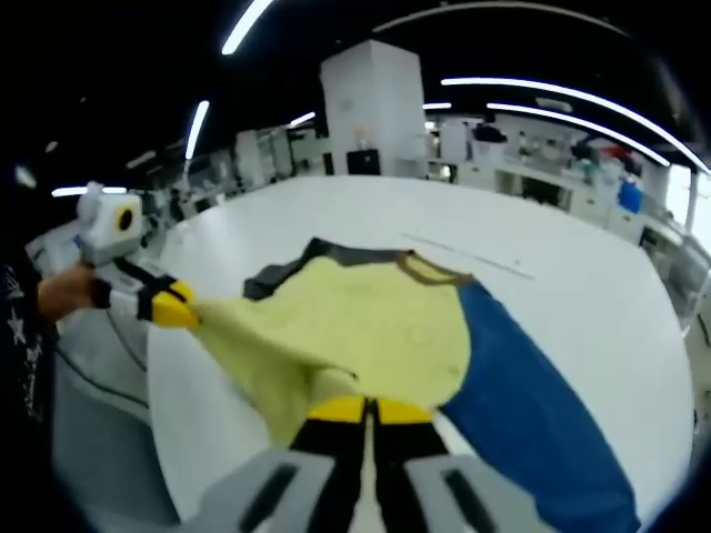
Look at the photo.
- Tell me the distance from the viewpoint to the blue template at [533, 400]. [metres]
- about 0.165 m
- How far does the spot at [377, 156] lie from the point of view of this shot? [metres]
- about 2.329 m
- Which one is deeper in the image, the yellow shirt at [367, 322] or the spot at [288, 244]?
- the spot at [288, 244]
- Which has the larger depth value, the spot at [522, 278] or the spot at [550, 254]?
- the spot at [550, 254]
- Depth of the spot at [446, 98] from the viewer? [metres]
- about 3.862 m
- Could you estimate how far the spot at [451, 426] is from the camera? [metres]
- about 0.168 m
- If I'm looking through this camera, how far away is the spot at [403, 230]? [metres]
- about 0.527 m
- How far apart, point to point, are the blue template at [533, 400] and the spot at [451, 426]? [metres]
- about 0.091 m
